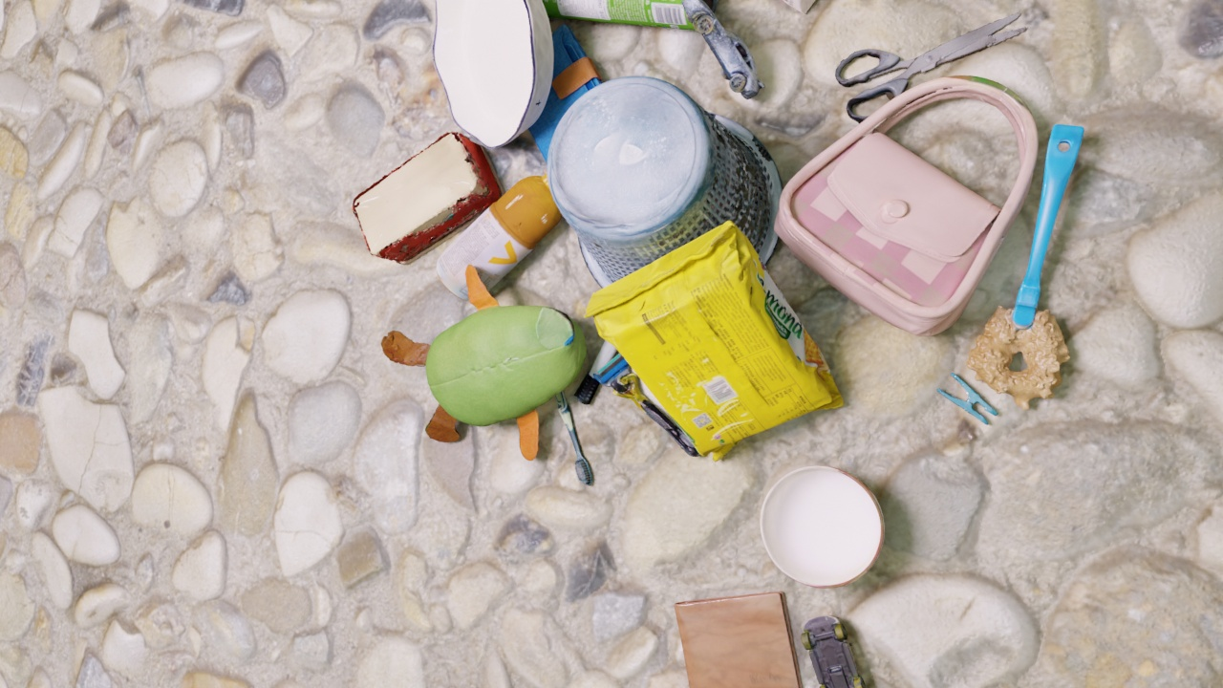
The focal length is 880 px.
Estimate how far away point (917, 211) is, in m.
0.772
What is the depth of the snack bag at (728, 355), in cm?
81.5
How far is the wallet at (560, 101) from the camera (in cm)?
99.2
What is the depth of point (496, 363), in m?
0.923
